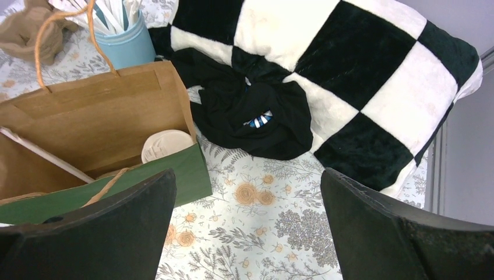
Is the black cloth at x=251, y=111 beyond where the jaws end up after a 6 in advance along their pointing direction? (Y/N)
Y
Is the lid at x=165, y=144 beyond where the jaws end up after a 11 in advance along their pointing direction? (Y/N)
N
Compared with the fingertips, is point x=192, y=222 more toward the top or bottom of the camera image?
bottom
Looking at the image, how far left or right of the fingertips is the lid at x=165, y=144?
13.4 cm to the left
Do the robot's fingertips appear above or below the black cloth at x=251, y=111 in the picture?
below
